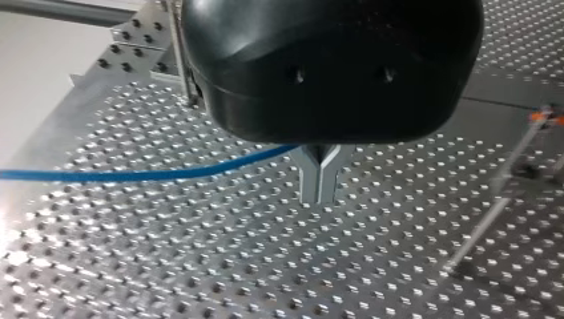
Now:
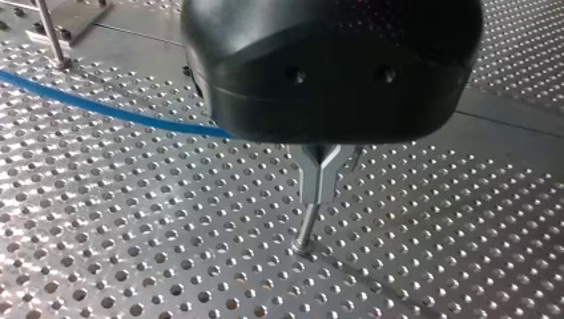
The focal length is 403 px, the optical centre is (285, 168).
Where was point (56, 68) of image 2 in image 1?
[185, 105]
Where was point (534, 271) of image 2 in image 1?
out of view
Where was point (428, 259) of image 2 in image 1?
out of view
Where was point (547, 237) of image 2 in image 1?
out of view
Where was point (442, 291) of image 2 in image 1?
out of view
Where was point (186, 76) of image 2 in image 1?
hidden
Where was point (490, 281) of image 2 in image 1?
out of view
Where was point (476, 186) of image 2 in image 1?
out of view
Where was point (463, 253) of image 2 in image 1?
out of view
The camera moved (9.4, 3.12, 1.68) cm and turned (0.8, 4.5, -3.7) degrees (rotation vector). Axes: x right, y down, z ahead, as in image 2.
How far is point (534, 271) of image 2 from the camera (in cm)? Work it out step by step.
In image 1: out of view, so can't triangulate
Depth ≈ 33.6 cm
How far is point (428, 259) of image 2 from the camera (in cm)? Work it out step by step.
In image 1: out of view, so can't triangulate
Depth ≈ 32.8 cm
